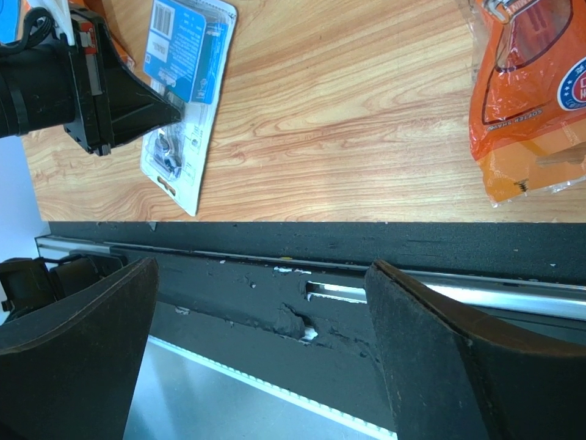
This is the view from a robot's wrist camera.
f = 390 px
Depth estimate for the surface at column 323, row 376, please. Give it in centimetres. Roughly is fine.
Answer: Roughly 32 centimetres.
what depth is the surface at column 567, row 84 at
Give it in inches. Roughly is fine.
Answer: It's roughly 6 inches from the lens.
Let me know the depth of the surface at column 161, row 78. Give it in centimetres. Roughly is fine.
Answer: It's about 36 centimetres away.
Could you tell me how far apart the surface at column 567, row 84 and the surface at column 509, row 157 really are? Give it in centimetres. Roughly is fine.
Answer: Approximately 3 centimetres.
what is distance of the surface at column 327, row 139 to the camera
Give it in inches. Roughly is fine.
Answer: Estimated at 11 inches.
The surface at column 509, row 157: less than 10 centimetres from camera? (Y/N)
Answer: N.
